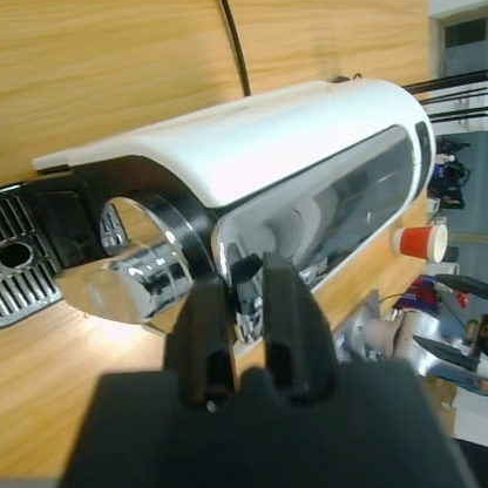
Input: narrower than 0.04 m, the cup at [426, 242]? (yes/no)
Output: No
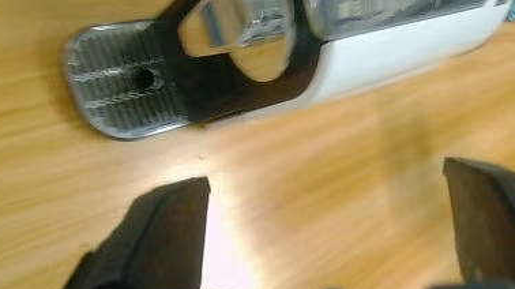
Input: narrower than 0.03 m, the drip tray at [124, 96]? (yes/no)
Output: No
